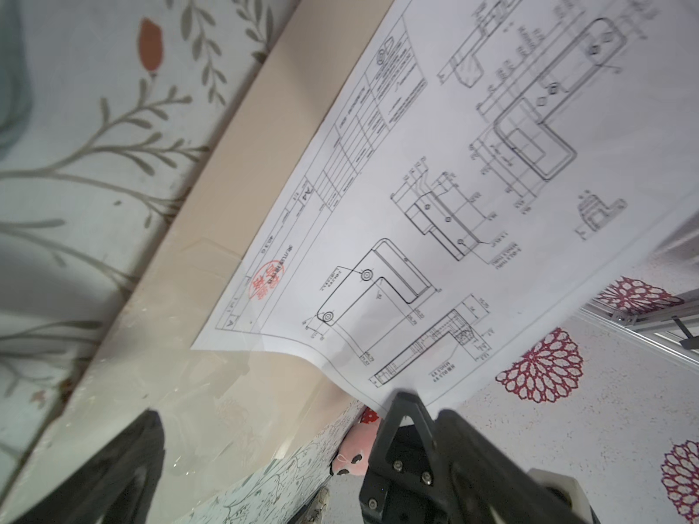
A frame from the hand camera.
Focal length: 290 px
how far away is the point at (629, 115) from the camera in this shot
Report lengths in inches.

6.1 inches

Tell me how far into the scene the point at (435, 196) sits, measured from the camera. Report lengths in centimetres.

17.4 centimetres

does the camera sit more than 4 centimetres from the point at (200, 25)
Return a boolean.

true

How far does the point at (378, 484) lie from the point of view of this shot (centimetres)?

24.0 centimetres

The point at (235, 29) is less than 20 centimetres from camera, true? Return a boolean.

true

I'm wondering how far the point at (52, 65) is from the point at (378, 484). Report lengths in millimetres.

290 millimetres

